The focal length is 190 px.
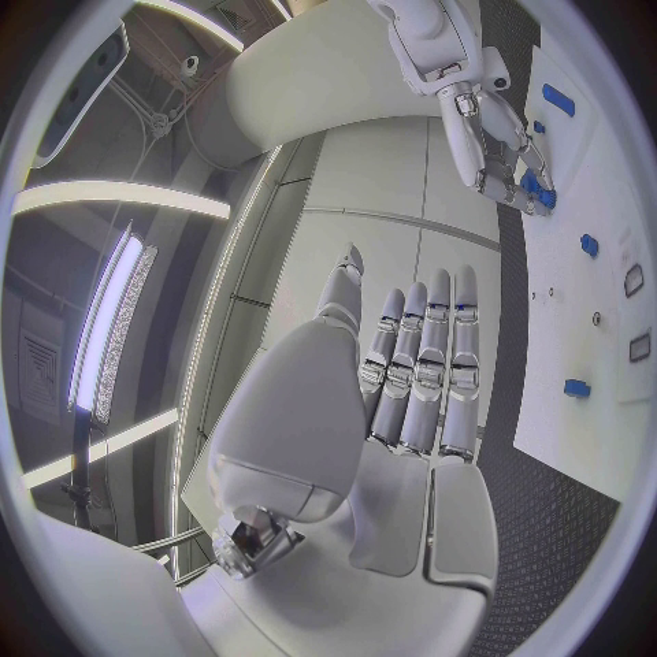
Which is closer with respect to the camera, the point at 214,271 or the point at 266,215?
the point at 214,271

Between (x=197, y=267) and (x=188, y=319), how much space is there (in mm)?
416

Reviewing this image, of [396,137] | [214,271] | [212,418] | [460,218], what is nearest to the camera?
[460,218]

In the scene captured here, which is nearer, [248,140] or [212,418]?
[248,140]

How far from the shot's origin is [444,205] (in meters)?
0.91

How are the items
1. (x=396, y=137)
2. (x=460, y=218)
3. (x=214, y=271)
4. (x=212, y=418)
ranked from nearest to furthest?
1. (x=460, y=218)
2. (x=396, y=137)
3. (x=214, y=271)
4. (x=212, y=418)

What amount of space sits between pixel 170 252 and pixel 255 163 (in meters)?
1.09

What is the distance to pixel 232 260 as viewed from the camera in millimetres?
1759

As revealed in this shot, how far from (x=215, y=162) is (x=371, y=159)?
1.55m

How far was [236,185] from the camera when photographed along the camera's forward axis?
1.54 meters

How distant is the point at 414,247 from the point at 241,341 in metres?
1.66

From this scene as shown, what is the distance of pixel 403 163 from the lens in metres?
1.02

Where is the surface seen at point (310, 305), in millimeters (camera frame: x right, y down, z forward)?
(-129, -117, 1097)

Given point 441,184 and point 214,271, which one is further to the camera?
point 214,271

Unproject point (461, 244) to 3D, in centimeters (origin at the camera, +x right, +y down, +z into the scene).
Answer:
(73.4, -38.8, 85.0)

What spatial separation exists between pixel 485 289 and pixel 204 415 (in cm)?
267.3

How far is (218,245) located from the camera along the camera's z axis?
143.1cm

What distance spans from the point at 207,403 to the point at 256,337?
3.058 feet

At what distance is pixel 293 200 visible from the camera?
1807mm

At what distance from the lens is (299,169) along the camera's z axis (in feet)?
6.18

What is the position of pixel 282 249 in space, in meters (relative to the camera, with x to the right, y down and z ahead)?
(-0.486, -0.641, 1.741)

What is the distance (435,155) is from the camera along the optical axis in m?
0.95

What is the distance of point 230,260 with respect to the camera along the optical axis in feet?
5.73
